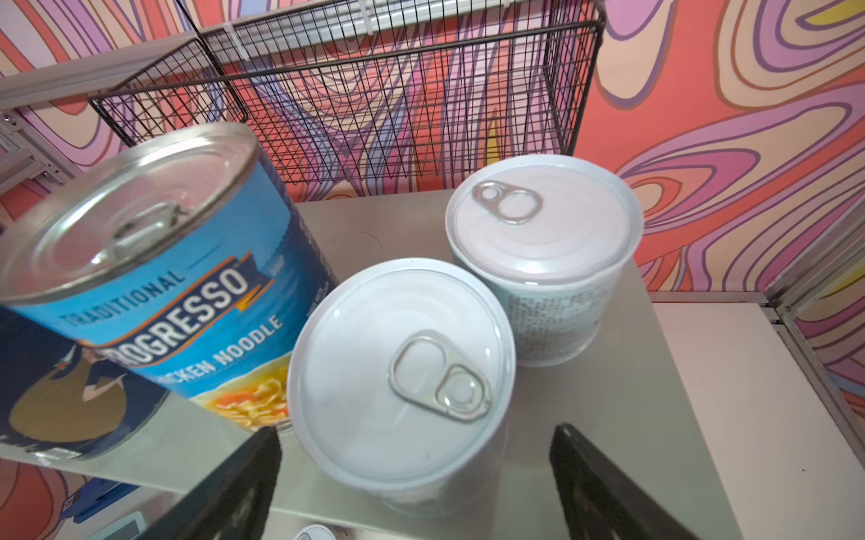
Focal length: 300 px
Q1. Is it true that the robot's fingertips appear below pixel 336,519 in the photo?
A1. no

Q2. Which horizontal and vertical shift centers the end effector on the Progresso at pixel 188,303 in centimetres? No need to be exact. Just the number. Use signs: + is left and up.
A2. 7, 4

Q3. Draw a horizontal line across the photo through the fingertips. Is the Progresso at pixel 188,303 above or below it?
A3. above

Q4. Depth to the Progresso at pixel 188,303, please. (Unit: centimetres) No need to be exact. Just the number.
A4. 9

